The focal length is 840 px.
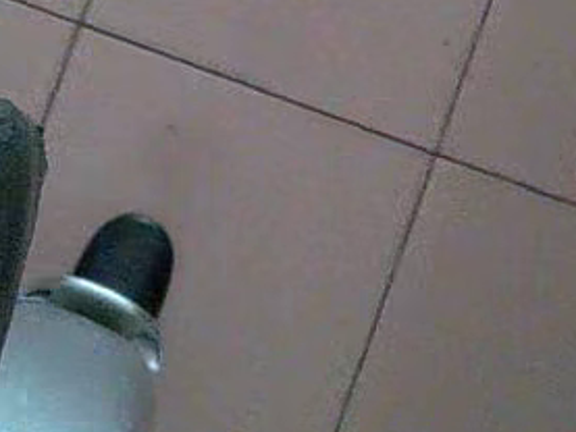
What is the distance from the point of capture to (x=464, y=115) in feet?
2.229

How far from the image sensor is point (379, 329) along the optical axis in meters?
0.690

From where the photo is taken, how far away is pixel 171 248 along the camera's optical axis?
2.156 feet

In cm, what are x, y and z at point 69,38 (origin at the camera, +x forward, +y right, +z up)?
(62.6, -16.7, 13.6)

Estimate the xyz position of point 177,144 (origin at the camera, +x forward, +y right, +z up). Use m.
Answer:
(0.648, -0.085, 0.056)

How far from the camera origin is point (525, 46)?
2.236 ft

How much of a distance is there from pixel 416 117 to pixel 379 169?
51 mm

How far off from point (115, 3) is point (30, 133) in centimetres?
56.4

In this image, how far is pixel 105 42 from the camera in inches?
24.80

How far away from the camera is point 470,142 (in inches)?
26.86

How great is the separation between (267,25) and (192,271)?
0.199m

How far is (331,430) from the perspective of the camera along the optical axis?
695 mm

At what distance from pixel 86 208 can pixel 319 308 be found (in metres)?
0.198

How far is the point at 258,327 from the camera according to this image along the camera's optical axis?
67.5 centimetres

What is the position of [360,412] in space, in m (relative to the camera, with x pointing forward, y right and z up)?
(0.696, 0.056, -0.153)

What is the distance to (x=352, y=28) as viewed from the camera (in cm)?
65.9
